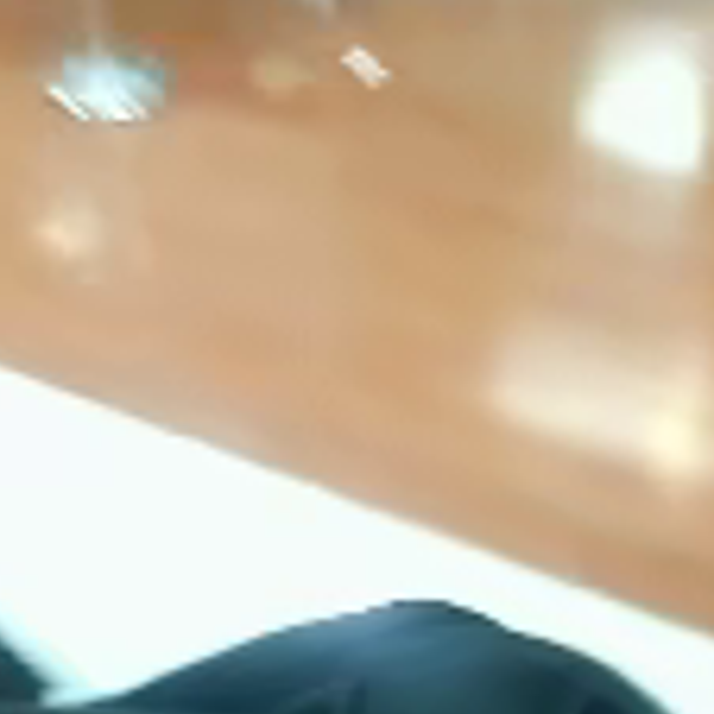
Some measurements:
> The surface at [363, 578] or the surface at [388, 306], which one's closer?
the surface at [363, 578]
> Please report the distance between the lens and the surface at [363, 458].
2.04 meters
> the camera and the surface at [293, 597] less than 1.6 meters apart? Return a boolean.
true
> What distance is there between the surface at [597, 375] and the surface at [363, 578]?
1.27 meters
